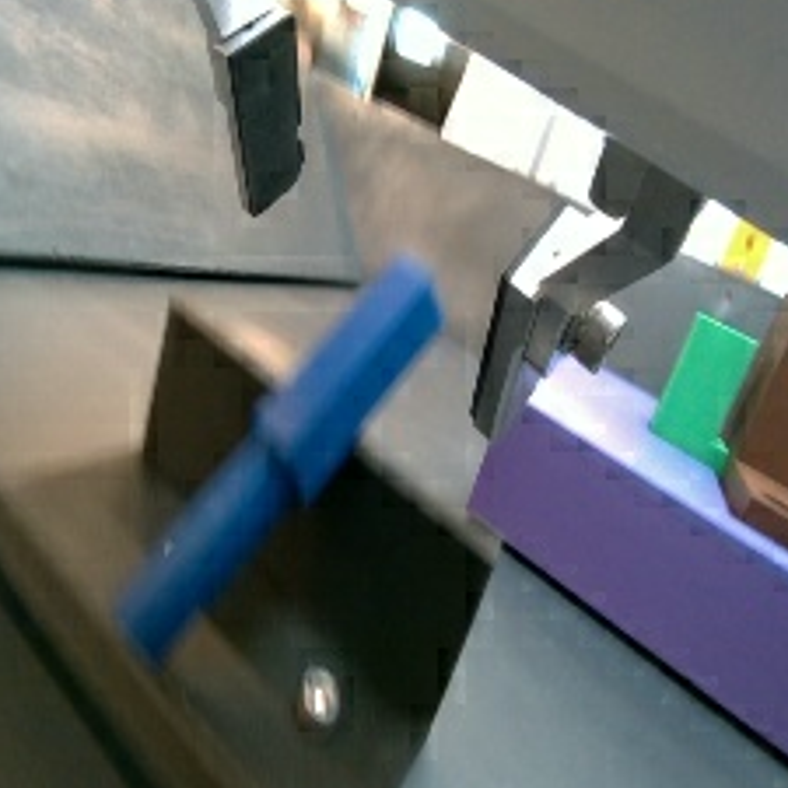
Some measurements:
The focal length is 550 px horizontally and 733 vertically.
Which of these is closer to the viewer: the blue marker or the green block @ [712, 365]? the blue marker
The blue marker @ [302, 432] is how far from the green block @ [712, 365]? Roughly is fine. 10 inches
